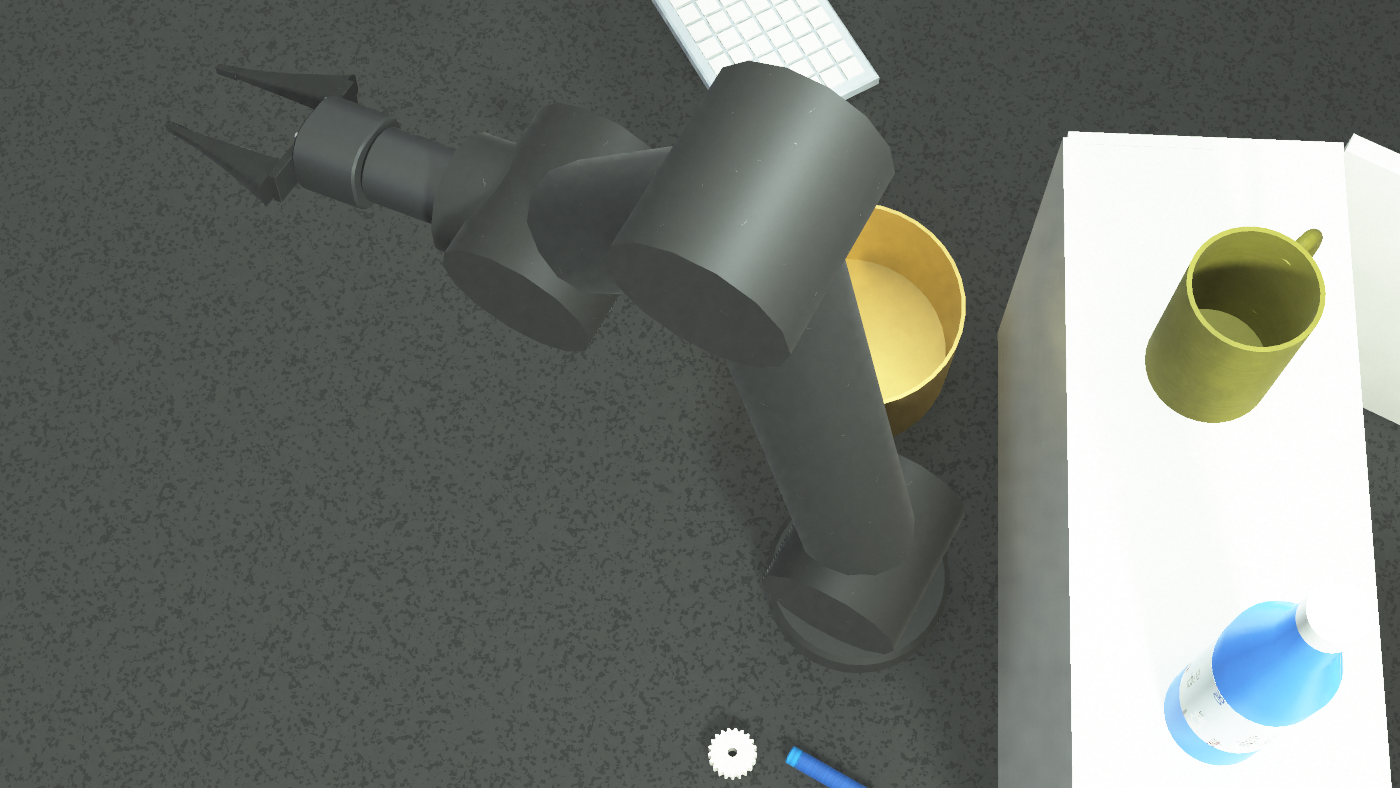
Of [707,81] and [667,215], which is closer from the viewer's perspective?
[667,215]

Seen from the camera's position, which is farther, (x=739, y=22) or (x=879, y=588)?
(x=739, y=22)

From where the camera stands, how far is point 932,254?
143.4 centimetres

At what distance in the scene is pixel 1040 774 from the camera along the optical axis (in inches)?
45.65

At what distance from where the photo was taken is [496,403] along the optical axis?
1.476m

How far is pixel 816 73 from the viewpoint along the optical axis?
156.3 centimetres

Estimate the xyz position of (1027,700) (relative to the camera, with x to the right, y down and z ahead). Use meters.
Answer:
(0.219, 0.205, 1.230)

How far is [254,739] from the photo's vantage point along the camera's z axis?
1383mm

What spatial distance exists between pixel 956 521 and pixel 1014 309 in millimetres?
183

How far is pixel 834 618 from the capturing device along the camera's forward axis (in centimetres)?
129.9

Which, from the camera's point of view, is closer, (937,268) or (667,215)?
(667,215)

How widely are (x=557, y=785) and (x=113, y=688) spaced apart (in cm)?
34.7

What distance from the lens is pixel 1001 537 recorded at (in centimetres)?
140.6

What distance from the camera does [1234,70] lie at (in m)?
1.572

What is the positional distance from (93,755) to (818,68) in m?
0.799

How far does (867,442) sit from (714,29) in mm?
590

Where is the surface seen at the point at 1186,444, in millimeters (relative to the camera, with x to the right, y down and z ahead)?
(294, 30, 1113)
